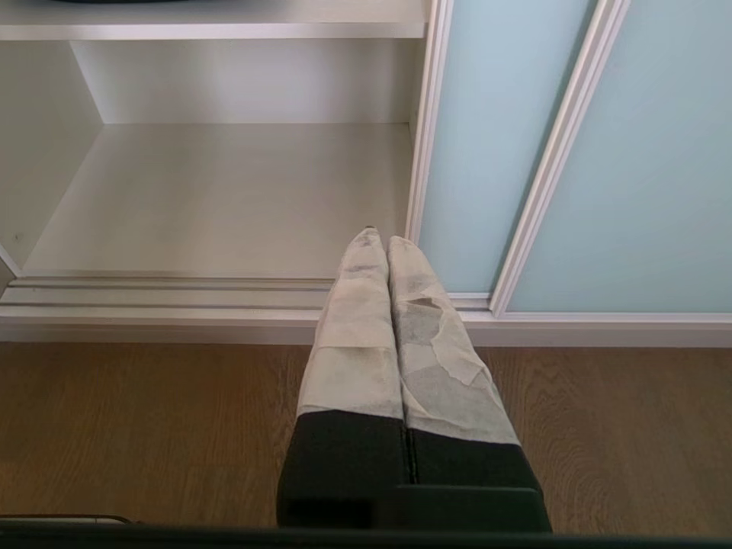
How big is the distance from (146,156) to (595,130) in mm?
897

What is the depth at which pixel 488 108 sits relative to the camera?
0.57 meters

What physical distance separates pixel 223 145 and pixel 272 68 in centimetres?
19.9

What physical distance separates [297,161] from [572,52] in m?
0.64

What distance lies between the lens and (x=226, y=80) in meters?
1.07

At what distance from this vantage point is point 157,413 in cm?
77.6

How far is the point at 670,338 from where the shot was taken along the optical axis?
885 mm

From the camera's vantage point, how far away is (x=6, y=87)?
0.82m

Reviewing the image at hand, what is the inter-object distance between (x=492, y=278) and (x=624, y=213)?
219 millimetres

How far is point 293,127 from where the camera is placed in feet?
3.68

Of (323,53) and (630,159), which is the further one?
(323,53)

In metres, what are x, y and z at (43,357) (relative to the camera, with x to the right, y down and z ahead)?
(-0.569, 0.147, 0.825)

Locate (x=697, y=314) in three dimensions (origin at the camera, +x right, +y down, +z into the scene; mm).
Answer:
(553, 67, 850)

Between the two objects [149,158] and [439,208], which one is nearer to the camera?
[439,208]

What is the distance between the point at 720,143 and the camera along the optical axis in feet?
1.90

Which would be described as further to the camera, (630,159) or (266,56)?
(266,56)

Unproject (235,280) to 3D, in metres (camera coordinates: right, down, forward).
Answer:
(-0.235, 0.011, 0.865)

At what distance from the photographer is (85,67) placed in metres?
1.03

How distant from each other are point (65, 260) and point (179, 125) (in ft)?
1.40

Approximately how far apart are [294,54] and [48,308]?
69.7 centimetres

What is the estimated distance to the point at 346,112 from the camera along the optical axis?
114.1 centimetres
